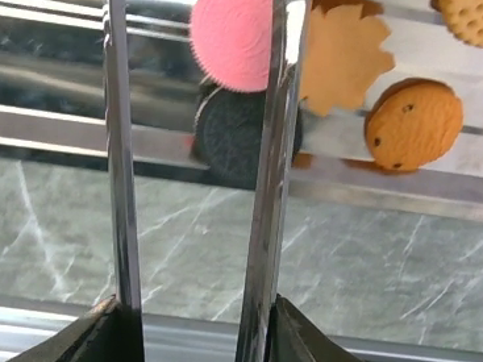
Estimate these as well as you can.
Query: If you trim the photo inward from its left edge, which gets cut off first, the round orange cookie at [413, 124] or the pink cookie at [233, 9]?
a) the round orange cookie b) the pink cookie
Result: b
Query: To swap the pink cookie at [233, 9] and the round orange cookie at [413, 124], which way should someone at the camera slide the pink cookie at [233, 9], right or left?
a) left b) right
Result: b
